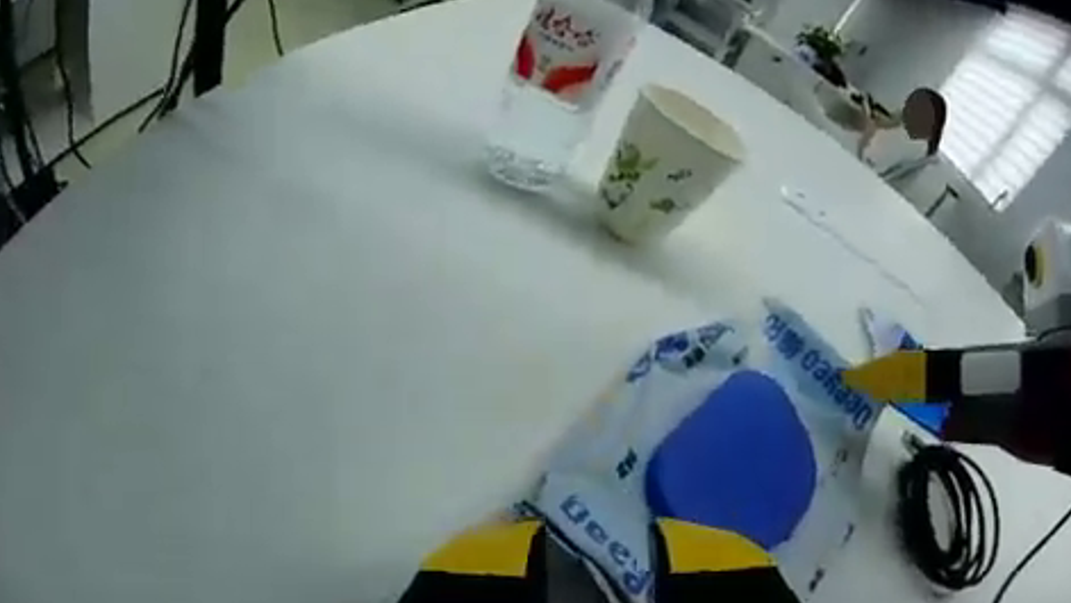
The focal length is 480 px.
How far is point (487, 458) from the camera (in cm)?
16.5
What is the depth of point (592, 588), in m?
0.147
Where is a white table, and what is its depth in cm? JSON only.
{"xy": [242, 340], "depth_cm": 14.4}
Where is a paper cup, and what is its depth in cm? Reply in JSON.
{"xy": [665, 162], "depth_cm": 24.6}
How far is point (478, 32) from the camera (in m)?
0.432
